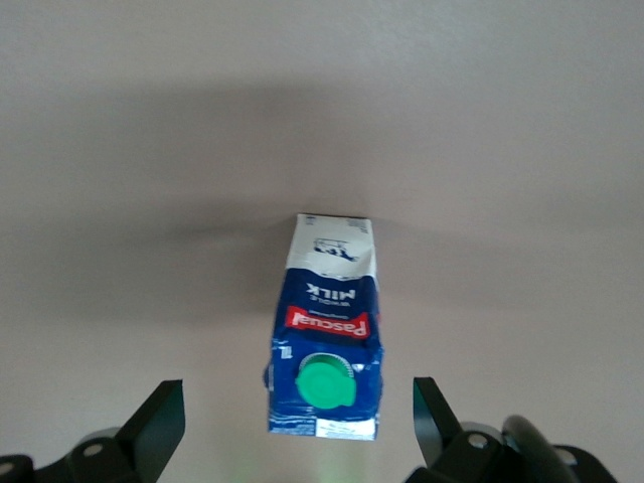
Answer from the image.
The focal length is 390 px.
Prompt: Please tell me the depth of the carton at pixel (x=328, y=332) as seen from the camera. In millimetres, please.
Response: 249

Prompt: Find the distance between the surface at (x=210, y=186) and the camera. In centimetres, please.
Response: 39.4

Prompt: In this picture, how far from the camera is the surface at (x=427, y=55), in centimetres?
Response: 34.1

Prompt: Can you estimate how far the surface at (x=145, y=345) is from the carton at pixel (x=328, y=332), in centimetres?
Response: 32.9

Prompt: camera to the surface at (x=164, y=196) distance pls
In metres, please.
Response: 0.399

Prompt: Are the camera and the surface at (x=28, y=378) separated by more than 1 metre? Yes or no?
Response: no

